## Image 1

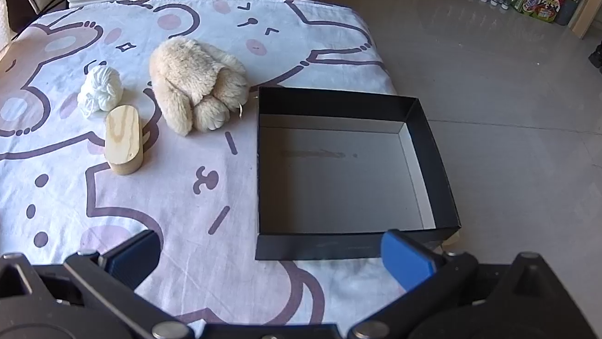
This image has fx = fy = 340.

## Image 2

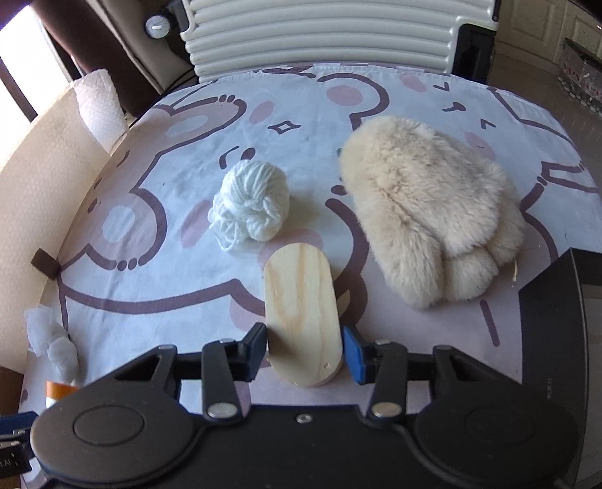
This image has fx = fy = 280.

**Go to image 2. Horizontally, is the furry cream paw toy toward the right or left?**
Right.

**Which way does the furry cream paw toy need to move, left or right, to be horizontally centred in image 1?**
Right.

